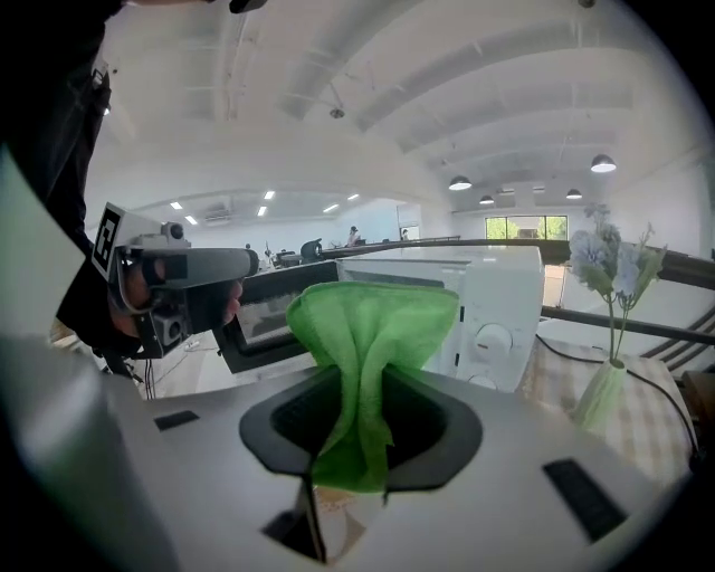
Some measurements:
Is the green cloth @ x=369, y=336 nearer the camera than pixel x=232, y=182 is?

Yes

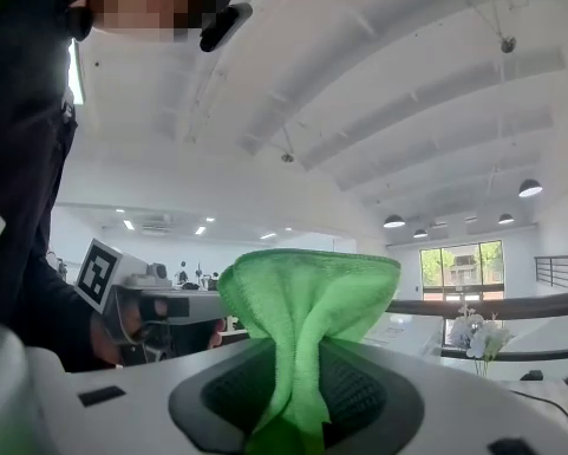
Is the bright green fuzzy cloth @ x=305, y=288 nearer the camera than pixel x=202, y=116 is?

Yes

